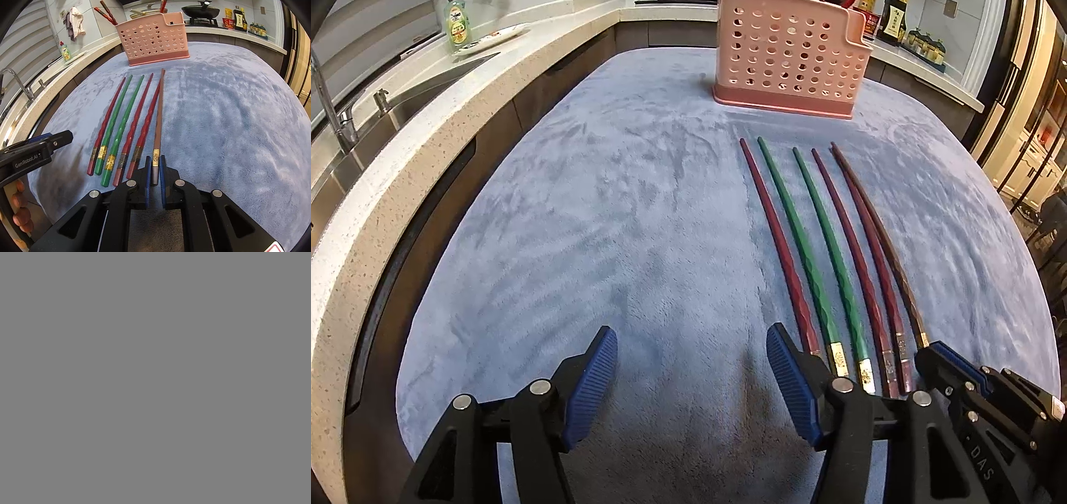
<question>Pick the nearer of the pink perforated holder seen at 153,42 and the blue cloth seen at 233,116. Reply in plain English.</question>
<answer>The nearer to the camera, of the pink perforated holder seen at 153,42 and the blue cloth seen at 233,116, is the blue cloth.</answer>
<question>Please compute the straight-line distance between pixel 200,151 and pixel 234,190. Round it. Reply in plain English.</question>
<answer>Taking depth into account, pixel 200,151 and pixel 234,190 are 6 cm apart.</answer>
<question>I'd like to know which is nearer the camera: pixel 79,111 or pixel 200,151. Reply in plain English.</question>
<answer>Out of pixel 79,111 and pixel 200,151, closest to the camera is pixel 200,151.</answer>
